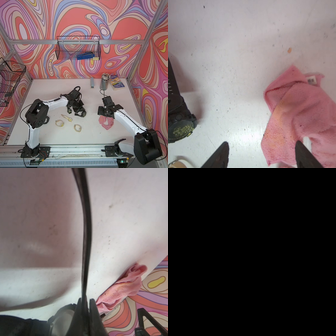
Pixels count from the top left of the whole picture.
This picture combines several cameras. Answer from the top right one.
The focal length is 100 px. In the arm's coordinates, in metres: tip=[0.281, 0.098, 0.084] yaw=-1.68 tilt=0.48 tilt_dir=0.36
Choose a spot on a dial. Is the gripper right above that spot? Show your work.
Dial: pixel (179, 129)
Where the gripper would land: (272, 122)
Error right in the picture ≈ -0.149 m
Error up in the picture ≈ -0.015 m
Picture right, in the arm's axes = (cos(yaw), sin(yaw)) = (cos(-1.68), sin(-1.68)) = (-0.109, -0.994)
Picture up, in the arm's axes = (-sin(yaw), cos(yaw)) = (0.994, -0.109)
Move = error right · picture right + error up · picture up = -0.149 · (-0.109, -0.994) + (-0.015) · (0.994, -0.109) = (0.001, 0.150) m
Target = tip + move = (0.281, 0.098) + (0.001, 0.150) = (0.282, 0.248) m
Distance to move = √(0.001² + 0.150²) = 0.150 m
Lined up (within 0.02 m)? 0.150 ≥ 0.02, so no
